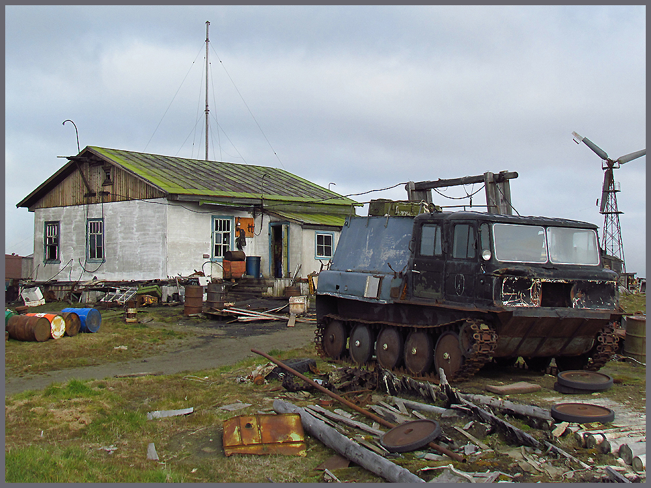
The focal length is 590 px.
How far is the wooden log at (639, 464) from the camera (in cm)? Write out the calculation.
Edges: (638, 455), (638, 472)
Physical span ≈ 16.6 cm
Span in pixels = 472 - 455 = 17 px
Depth = focal length × physical span / span in pixels = 590 × 16.6 / 17 = 576.1 cm
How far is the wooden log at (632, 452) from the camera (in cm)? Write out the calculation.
Edges: (618, 452), (645, 452)
Physical span ≈ 28.1 cm
Span in pixels = 645 - 618 = 27 px
Depth = focal length × physical span / span in pixels = 590 × 28.1 / 27 = 614.0 cm
